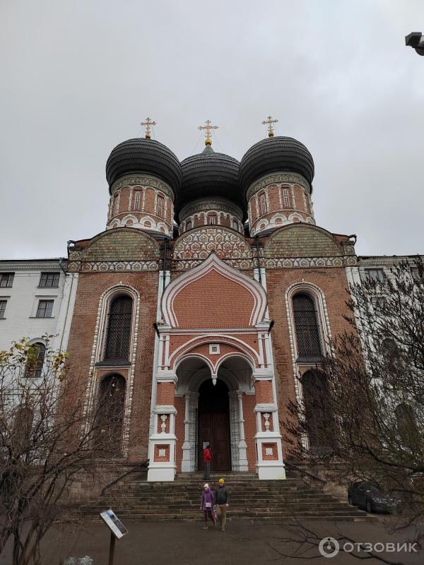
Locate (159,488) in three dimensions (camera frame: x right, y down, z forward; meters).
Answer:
(-1.30, 5.10, 10.33)

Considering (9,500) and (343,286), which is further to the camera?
(343,286)

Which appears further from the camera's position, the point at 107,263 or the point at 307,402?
the point at 107,263

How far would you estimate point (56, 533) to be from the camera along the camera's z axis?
785cm

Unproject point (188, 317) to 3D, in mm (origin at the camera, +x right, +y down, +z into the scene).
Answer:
(-745, 1101, 13133)

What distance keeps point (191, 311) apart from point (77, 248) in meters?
6.08

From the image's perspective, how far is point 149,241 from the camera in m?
16.7

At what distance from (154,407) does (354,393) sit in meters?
8.07

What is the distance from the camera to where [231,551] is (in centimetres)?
666

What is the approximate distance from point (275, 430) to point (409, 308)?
20.2ft

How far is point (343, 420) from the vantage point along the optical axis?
619 cm

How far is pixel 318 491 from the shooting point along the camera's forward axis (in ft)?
32.9

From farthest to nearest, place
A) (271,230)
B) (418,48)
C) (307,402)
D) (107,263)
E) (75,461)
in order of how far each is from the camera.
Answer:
(271,230) > (107,263) > (307,402) > (75,461) > (418,48)

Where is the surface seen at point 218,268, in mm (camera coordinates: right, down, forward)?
(206, -472, 14281)

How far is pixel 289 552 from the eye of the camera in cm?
657

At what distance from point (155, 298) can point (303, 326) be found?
18.1 ft

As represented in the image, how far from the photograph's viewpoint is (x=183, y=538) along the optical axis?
7.46 metres

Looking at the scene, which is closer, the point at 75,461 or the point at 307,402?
the point at 75,461

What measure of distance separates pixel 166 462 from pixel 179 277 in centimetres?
567

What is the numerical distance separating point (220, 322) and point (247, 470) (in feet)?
14.7

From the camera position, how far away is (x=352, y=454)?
20.2 feet

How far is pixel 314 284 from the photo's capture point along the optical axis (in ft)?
51.1

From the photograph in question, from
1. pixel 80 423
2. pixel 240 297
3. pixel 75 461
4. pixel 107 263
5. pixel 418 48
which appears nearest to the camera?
pixel 418 48
